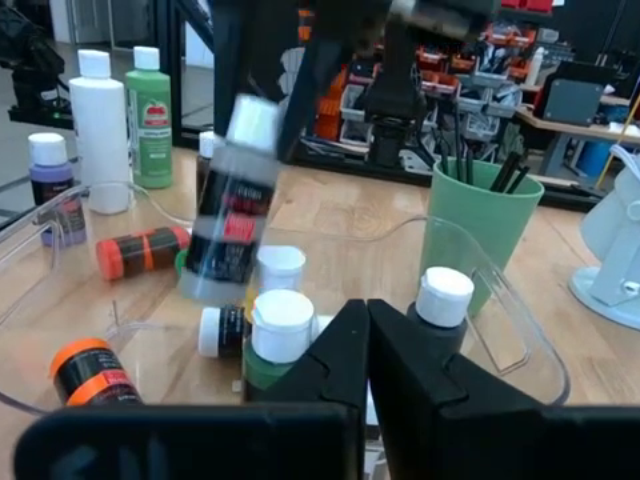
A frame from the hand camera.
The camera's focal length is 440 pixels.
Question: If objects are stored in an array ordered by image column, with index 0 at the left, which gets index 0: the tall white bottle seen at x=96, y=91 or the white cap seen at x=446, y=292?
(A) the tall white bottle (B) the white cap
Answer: A

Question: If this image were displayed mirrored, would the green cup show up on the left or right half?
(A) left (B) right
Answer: A

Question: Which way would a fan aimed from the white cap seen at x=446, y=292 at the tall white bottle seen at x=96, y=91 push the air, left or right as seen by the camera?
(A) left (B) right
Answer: A

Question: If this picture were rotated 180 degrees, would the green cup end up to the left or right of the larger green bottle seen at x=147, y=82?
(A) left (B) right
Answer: A

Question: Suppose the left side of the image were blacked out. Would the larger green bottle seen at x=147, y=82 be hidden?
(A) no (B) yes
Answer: B

